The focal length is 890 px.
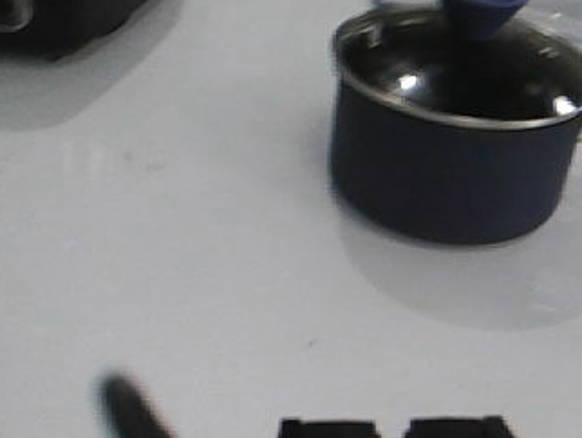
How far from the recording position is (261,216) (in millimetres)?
558

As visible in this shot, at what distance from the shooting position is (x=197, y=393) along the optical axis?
1.413ft

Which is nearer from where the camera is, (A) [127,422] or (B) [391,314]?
(A) [127,422]

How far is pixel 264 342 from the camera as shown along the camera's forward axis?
0.462 meters

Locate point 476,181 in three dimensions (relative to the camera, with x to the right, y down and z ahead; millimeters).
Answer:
(108, -22, 511)

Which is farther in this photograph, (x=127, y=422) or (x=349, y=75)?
(x=349, y=75)

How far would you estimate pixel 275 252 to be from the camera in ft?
1.733

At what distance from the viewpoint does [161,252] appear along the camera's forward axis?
20.54 inches

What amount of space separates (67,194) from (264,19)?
323 mm

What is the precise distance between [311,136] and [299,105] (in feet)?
0.156

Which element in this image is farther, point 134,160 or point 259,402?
point 134,160

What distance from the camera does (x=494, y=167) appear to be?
1.658 ft

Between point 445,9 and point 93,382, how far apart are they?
299 millimetres

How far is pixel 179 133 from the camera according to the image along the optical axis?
2.097 ft

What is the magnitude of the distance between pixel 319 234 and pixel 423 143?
9.0cm

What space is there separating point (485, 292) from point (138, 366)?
201 mm

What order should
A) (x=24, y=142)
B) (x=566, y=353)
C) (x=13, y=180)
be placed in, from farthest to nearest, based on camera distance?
(x=24, y=142), (x=13, y=180), (x=566, y=353)

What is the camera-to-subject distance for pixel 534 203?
53.8 centimetres

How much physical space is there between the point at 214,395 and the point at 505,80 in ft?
0.852

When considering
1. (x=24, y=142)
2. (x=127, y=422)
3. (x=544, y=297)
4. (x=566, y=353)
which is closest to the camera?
(x=127, y=422)

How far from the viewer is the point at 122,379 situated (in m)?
0.436

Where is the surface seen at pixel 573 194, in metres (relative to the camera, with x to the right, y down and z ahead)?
(0.197, -0.017, 0.607)

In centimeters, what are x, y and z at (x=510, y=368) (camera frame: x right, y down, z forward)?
(11.5, 7.8, 45.7)
